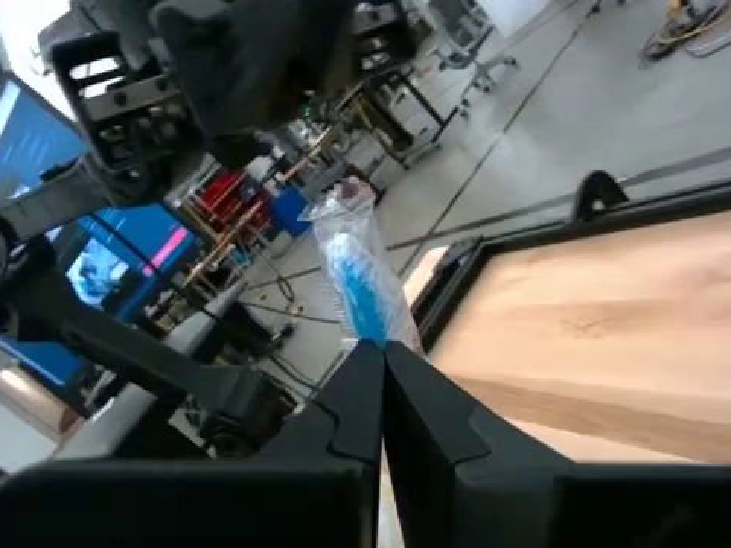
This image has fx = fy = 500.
What depth would a depth sensor at the camera report for the spot at pixel (612, 136)?
[A] 1.80 metres
[B] 2.61 metres
[C] 3.77 metres
[D] 1.25 metres
B
What distance separates the spot at pixel (550, 130) from the camera?
[A] 1.83 metres
[B] 3.26 metres
[C] 5.82 metres
B
How far away does the spot at pixel (226, 297) sit from the point where this was shot?
[A] 0.46 metres
[B] 1.08 metres
[C] 0.71 metres
B
Please determine how far apart the spot at pixel (550, 130) and the spot at pixel (226, 297) are.
[A] 1.56 metres
[B] 2.83 metres
[C] 5.14 metres
B
Taking 2.8 metres as the threshold, is the spot at pixel (290, 200) beyond it from the camera?
[A] No
[B] Yes
B
Ranking the spot at pixel (580, 404) and the spot at pixel (334, 131) by distance from the camera, which comes out farther?
[A] the spot at pixel (334, 131)
[B] the spot at pixel (580, 404)
A
